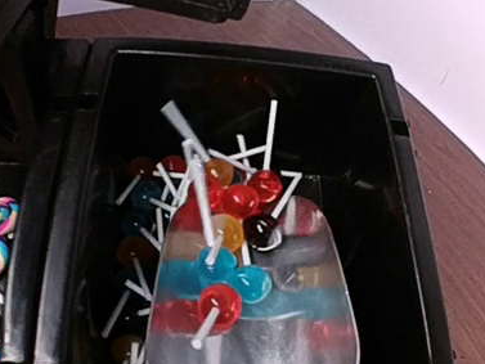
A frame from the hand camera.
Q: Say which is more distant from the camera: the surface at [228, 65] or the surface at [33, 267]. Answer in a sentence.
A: Depth comparison of the surface at [228, 65] and the surface at [33, 267]: the farther is the surface at [228, 65].
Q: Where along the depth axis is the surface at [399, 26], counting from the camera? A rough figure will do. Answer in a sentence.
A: Along the camera's viewing axis, the surface at [399, 26] is 54 centimeters out.
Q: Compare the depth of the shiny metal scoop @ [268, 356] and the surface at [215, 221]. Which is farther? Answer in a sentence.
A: Of the pair the shiny metal scoop @ [268, 356] and the surface at [215, 221], the one farther out is the surface at [215, 221].
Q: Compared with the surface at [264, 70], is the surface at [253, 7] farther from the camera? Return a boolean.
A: True
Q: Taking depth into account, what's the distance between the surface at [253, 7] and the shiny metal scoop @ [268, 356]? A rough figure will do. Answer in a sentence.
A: The straight-line distance between the surface at [253, 7] and the shiny metal scoop @ [268, 356] is 56 centimeters.
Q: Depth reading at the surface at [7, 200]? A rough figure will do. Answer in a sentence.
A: The surface at [7, 200] is at a depth of 19 centimeters.
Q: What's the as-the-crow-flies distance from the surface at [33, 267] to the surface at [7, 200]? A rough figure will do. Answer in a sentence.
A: Between the surface at [33, 267] and the surface at [7, 200], the distance is 10 centimeters.
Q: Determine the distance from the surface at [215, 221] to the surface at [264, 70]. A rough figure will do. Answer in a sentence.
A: Taking depth into account, the surface at [215, 221] and the surface at [264, 70] are 6 centimeters apart.
